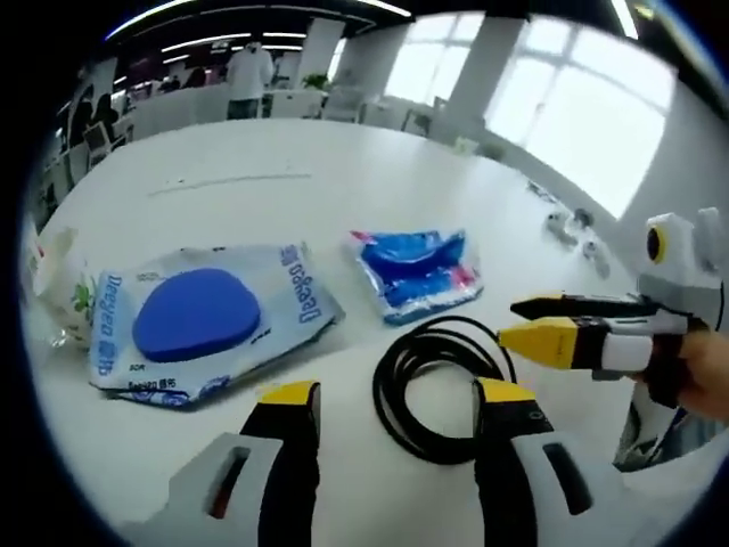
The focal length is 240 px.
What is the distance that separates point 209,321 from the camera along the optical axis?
0.13 m

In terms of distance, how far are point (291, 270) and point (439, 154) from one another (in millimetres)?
794

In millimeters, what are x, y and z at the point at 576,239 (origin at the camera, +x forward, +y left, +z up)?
(552, -562, 122)

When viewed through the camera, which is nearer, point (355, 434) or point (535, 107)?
point (355, 434)

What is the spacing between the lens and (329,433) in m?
0.12

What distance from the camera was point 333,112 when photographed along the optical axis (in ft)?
7.86

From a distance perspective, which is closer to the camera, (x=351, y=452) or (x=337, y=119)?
(x=351, y=452)

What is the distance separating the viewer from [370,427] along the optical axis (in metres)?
0.13

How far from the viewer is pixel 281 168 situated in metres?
0.35

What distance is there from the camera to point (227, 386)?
119 mm

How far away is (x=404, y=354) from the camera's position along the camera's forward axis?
0.564ft

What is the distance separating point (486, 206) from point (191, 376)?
0.57 m

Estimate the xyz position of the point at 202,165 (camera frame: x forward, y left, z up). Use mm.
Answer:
(305, 338, 209)

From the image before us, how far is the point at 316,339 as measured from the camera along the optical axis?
14.9 cm

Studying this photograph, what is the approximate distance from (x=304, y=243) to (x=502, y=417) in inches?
7.79

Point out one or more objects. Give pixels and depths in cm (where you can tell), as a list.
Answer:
- crumpled white bag [57,285]
- white counter [342,182]: 36.4 cm
- blue lid [205,319]: 13.2 cm
- coiled black cable [439,388]

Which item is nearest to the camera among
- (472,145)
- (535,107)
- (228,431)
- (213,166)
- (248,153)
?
(228,431)

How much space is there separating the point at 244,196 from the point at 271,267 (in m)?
0.16
